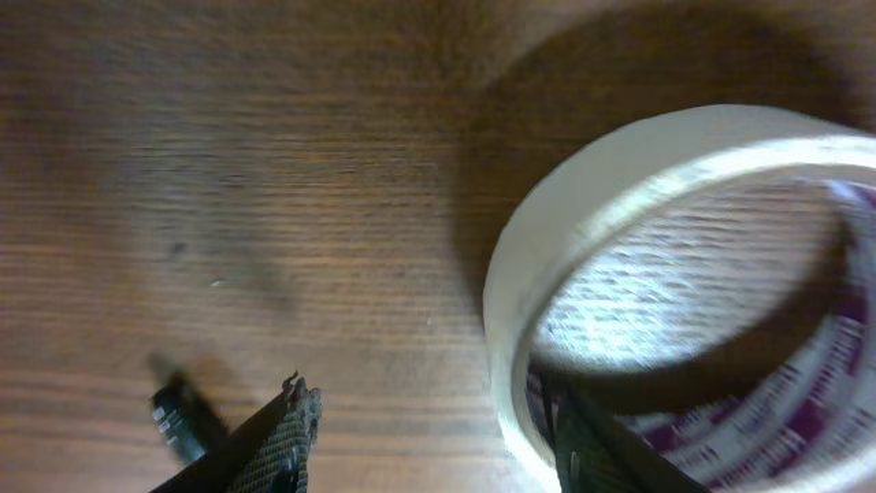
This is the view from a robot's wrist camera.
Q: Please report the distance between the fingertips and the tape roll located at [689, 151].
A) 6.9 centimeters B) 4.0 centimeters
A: A
